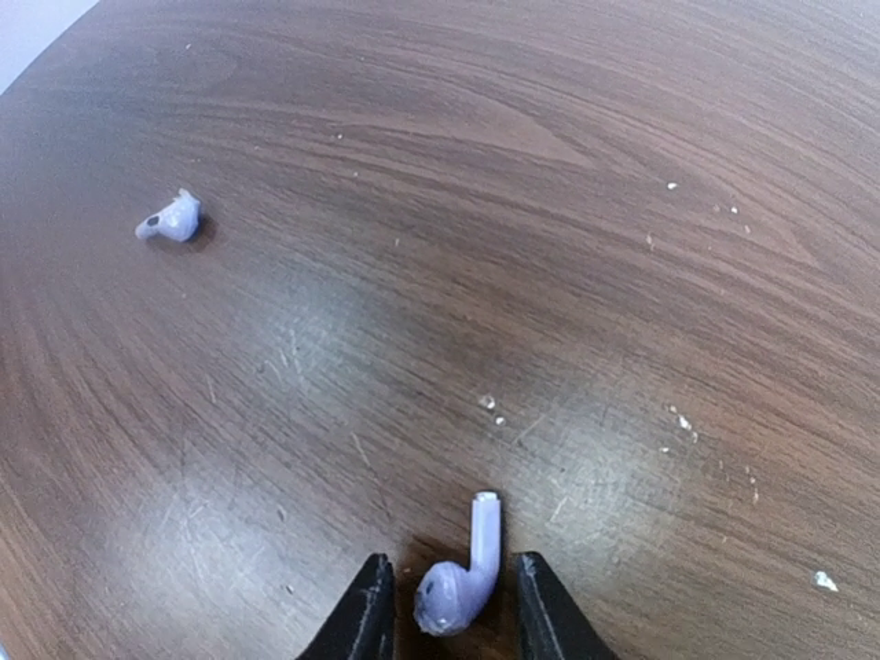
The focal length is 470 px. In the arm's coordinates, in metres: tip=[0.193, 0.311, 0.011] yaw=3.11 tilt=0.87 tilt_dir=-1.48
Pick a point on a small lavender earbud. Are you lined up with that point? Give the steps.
Small lavender earbud: at (454, 594)
Going straight down, the gripper lands at: (454, 576)
Gap right in the picture ≈ 0.001 m
Gap up in the picture ≈ -0.003 m
Picture right, in the arm's axes = (cos(yaw), sin(yaw)) = (cos(3.11), sin(3.11)) = (-1.000, 0.032)
Picture up, in the arm's axes = (-sin(yaw), cos(yaw)) = (-0.032, -1.000)
Move = gap right × picture right + gap up × picture up = 0.001 × (-1.000, 0.032) + (-0.003) × (-0.032, -1.000) = (-0.001, 0.003) m
Goal = tip + move = (0.193, 0.311) + (-0.001, 0.003) = (0.192, 0.314) m
Length of the move = √((-0.001)² + 0.003²) = 0.003 m
Lined up (within 0.02 m)? 0.003 < 0.02, so yes
